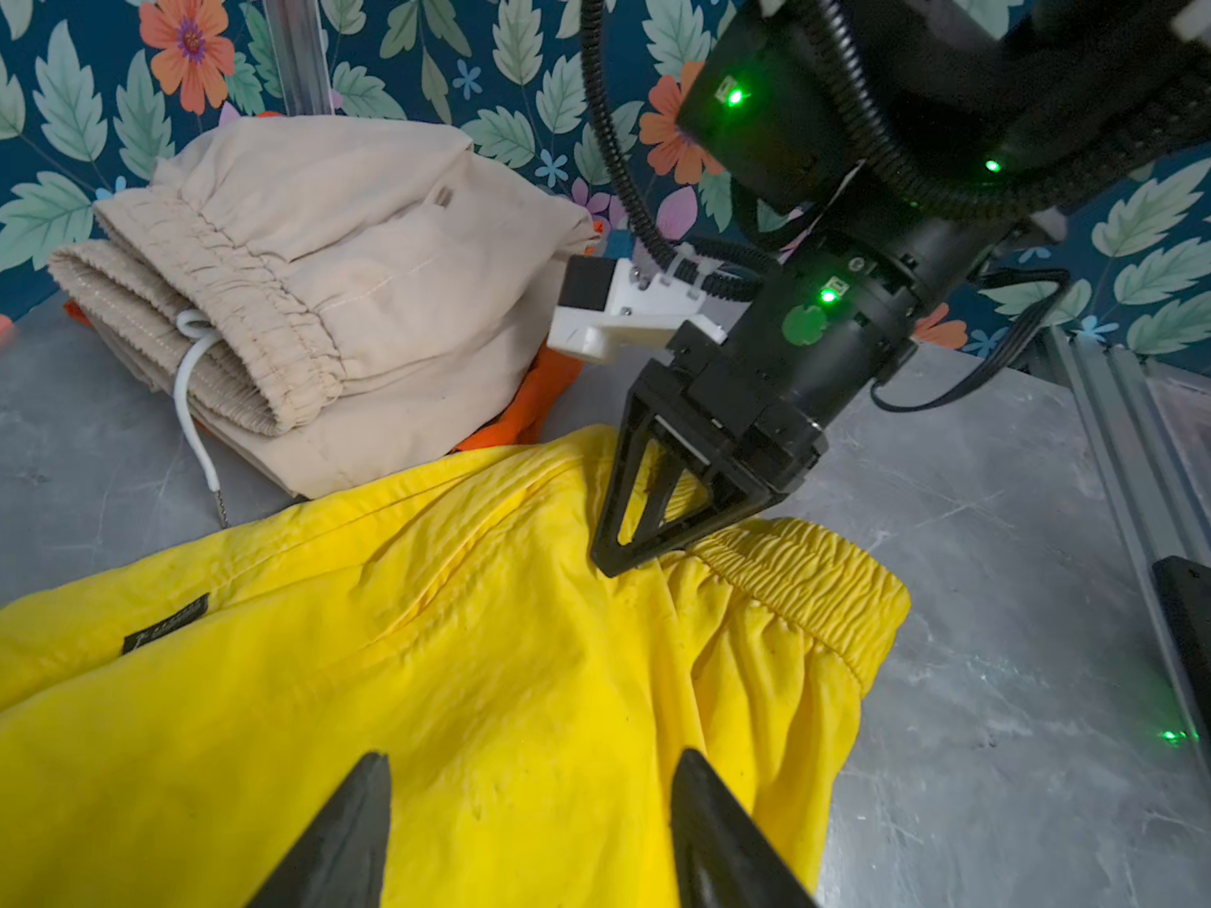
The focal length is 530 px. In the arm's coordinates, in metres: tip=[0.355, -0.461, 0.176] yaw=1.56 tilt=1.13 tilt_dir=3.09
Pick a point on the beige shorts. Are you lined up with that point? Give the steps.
Beige shorts: at (365, 270)
Spot straight below the gripper: (502, 846)
Error right in the picture ~ -0.077 m
Error up in the picture ~ 0.226 m
Picture right, in the arm's axes = (cos(yaw), sin(yaw)) = (cos(1.56), sin(1.56)) = (0.011, 1.000)
Picture up, in the arm's axes = (-sin(yaw), cos(yaw)) = (-1.000, 0.011)
Move = error right * picture right + error up * picture up = -0.077 * (0.011, 1.000) + 0.226 * (-1.000, 0.011) = (-0.227, -0.075) m
New position = tip + move = (0.355, -0.461) + (-0.227, -0.075) = (0.128, -0.536) m
Distance to move = sqrt((-0.227)**2 + (-0.075)**2) = 0.239 m
Lined up (within 0.02 m)? 0.239 >= 0.02, so no
